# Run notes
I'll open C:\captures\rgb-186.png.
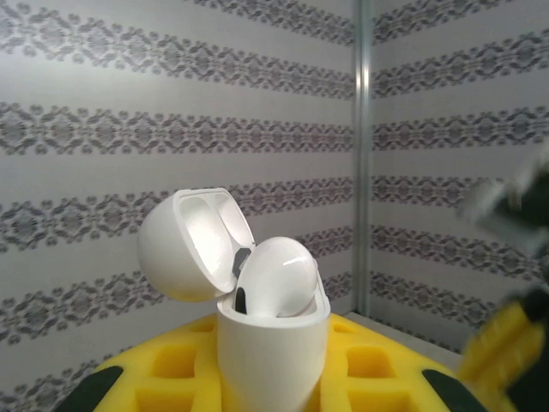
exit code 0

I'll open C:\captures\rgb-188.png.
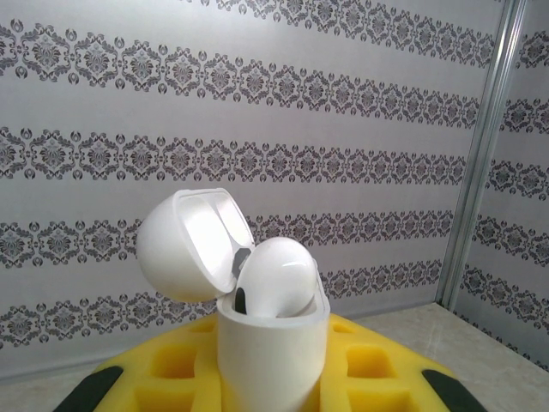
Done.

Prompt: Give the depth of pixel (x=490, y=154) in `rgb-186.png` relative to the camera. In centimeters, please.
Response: 69 cm.

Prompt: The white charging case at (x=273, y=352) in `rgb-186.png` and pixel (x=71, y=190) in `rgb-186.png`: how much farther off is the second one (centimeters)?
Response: 45 cm.

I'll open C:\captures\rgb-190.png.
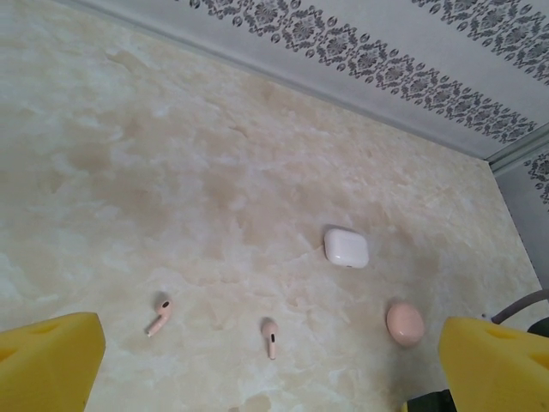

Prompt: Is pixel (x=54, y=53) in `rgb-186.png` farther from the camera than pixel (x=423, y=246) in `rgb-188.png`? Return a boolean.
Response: False

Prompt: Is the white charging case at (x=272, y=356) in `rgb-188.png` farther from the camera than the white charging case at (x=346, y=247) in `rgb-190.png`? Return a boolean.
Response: False

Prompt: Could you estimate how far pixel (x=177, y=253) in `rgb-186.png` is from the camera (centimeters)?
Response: 6 cm.

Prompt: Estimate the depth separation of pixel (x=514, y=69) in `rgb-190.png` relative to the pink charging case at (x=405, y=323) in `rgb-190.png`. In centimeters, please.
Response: 17 cm.

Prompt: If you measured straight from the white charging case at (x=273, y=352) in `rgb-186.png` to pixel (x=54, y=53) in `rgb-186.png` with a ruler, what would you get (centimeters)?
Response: 58 cm.

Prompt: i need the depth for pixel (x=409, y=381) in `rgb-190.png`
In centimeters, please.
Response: 38 cm.

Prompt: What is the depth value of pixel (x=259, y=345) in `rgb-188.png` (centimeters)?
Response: 6 cm.

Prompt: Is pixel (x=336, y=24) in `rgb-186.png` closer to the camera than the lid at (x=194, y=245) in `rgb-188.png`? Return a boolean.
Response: False

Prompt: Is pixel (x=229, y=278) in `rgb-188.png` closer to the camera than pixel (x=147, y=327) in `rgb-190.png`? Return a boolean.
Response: True

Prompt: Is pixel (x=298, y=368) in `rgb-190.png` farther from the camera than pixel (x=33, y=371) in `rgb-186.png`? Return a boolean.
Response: False

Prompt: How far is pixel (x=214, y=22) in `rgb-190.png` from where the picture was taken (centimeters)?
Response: 46 cm.

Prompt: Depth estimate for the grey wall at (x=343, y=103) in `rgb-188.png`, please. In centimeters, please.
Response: 64 cm.

